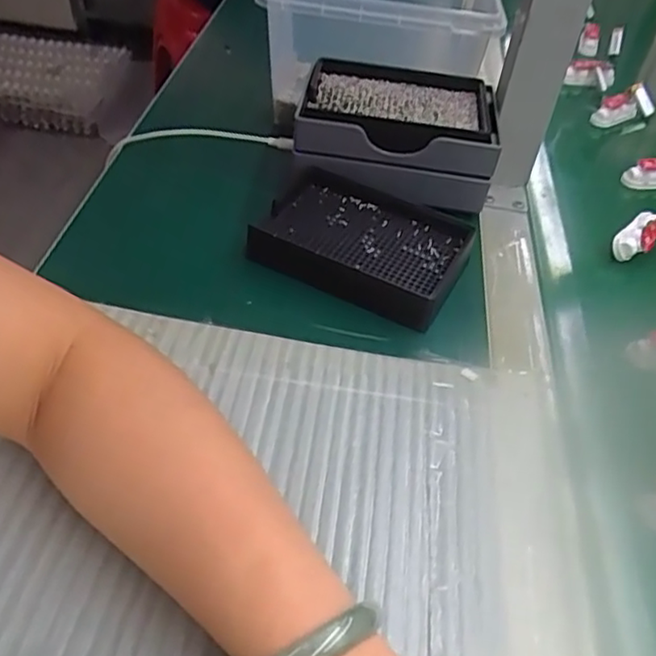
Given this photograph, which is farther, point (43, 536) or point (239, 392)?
point (239, 392)

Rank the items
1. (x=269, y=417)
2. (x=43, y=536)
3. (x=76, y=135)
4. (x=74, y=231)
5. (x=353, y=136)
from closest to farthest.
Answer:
(x=43, y=536)
(x=269, y=417)
(x=353, y=136)
(x=74, y=231)
(x=76, y=135)

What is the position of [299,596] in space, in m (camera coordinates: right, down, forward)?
(-0.010, 0.097, 0.234)

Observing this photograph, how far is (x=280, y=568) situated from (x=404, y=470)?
0.118 m

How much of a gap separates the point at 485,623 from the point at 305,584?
10.0 cm

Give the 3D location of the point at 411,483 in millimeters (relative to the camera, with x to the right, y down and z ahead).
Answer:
(44, 82, 335)

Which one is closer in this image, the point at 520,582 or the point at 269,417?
the point at 520,582

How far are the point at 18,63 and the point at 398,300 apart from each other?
2.113m

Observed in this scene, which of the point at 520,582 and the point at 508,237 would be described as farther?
the point at 508,237

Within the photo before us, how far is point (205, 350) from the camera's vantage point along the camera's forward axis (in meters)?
0.390

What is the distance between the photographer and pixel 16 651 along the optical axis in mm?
265

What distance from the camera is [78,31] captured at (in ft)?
7.029

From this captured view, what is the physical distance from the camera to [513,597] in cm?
29.6

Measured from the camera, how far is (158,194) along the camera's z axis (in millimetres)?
586

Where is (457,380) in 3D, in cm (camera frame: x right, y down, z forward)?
(7.8, 3.2, 38.7)

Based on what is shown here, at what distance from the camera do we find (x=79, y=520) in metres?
0.294

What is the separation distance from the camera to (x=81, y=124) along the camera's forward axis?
190.7 cm

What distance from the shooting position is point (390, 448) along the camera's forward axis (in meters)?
0.348

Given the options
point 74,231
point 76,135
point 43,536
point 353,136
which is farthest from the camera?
point 76,135

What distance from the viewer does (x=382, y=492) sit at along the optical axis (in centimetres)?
33.0

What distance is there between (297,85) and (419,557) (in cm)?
48.8

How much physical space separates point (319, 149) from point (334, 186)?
29 mm

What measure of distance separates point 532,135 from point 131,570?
0.424 m
